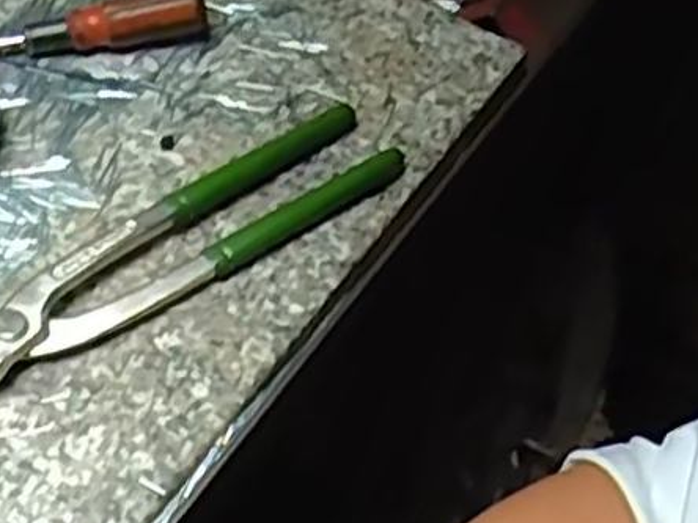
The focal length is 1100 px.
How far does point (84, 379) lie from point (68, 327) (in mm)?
21

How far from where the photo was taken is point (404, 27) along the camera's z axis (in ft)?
1.729

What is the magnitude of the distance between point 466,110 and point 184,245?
14.6cm

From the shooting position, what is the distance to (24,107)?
0.474 meters

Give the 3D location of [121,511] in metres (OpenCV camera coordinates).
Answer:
(-0.076, 0.084, 0.362)

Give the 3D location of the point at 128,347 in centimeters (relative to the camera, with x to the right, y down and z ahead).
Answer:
(-8.2, 3.2, 40.1)

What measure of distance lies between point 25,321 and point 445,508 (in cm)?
57.3

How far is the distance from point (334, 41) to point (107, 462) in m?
0.239

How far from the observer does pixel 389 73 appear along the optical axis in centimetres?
50.7

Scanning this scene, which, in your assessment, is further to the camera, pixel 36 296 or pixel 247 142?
pixel 247 142

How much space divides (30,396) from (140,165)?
11.8 centimetres

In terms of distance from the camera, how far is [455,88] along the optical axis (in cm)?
50.4

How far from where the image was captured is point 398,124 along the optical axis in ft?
1.594

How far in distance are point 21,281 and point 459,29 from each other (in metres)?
0.241

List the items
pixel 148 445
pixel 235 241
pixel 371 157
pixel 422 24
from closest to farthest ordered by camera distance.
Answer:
pixel 148 445 → pixel 235 241 → pixel 371 157 → pixel 422 24

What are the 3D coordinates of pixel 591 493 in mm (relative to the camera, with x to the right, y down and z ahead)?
(76, 73, 346)

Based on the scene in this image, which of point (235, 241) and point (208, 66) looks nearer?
point (235, 241)

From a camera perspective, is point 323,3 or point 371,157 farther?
point 323,3

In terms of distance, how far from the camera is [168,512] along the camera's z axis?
365 mm

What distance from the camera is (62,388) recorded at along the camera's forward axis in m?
0.388

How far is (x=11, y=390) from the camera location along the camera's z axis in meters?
0.386

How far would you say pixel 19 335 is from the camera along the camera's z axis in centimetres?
38.2

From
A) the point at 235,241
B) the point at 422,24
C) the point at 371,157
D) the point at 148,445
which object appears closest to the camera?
the point at 148,445
